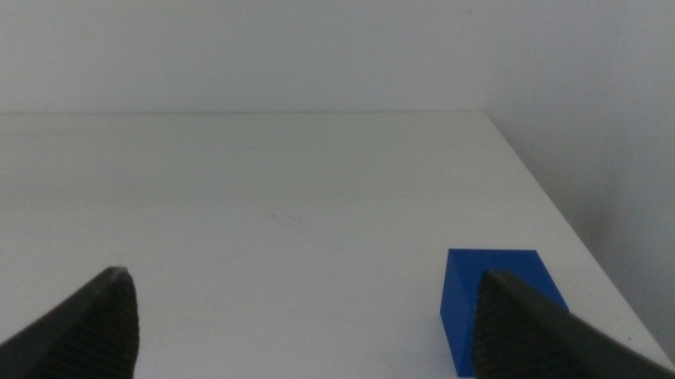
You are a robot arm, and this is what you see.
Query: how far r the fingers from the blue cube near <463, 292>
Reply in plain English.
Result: The blue cube near <463, 292> is located 20.9 cm from the end effector's fingertips.
